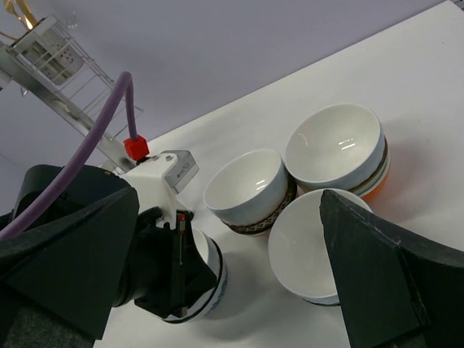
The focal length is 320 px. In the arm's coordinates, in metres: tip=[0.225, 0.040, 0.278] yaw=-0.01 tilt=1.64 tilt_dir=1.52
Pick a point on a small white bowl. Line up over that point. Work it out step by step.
Small white bowl: at (298, 253)
Going straight down, the gripper lands at: (380, 342)
Gap right in the image ≈ -0.050 m
Gap up in the image ≈ 0.082 m
Image right, in the arm's axes = (cos(yaw), sin(yaw)) = (cos(-0.01), sin(-0.01)) = (1.000, -0.010)
Image up, in the arm's axes = (-sin(yaw), cos(yaw)) = (0.010, 1.000)
Move = gap right × image right + gap up × image up = -0.050 × (1.000, -0.010) + 0.082 × (0.010, 1.000) = (-0.049, 0.083) m
Target = tip + move = (0.225, 0.040) + (-0.049, 0.083) = (0.176, 0.123) m
Distance to move = √((-0.049)² + 0.083²) = 0.096 m
Lined up before the move (within 0.02 m)? 0.096 ≥ 0.02, so no
